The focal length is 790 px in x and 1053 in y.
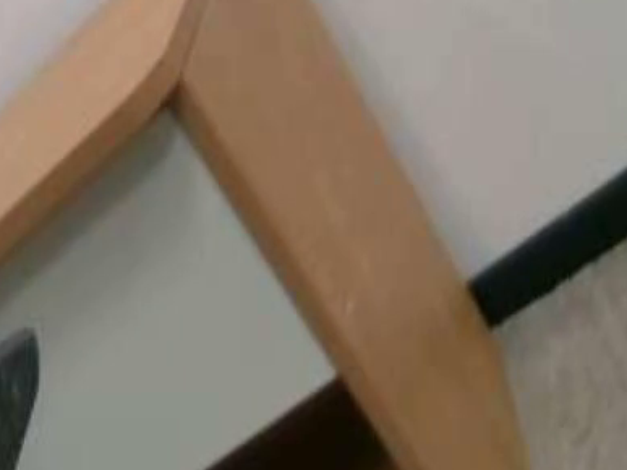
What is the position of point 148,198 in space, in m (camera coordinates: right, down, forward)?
(-0.084, -0.014, 0.402)

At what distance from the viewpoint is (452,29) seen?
2.387 ft

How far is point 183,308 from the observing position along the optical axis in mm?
429

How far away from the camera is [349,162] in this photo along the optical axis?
23.26 inches

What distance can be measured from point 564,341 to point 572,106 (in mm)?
171

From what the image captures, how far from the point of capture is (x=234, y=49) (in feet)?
1.498

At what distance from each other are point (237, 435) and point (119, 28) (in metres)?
0.224

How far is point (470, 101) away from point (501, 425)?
22.9 cm

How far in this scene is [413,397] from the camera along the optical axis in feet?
1.615

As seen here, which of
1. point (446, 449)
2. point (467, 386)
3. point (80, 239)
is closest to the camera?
point (80, 239)

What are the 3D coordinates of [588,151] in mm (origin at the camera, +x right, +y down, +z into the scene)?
(265, -60, 771)

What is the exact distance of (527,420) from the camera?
745 mm

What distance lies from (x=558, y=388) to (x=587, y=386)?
1.18 inches

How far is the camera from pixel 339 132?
1.963 feet

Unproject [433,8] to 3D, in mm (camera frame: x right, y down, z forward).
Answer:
(108, -153, 721)

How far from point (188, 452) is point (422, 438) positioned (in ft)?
0.456

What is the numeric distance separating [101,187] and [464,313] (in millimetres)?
425

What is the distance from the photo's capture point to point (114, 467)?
1.554 feet

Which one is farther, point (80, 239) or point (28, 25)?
point (28, 25)

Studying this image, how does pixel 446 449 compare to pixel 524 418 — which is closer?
pixel 446 449

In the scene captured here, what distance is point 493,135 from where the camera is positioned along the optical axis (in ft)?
2.513

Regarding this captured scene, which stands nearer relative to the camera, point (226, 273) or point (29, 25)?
point (226, 273)

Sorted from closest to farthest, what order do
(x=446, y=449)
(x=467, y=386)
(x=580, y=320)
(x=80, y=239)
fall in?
1. (x=80, y=239)
2. (x=446, y=449)
3. (x=467, y=386)
4. (x=580, y=320)
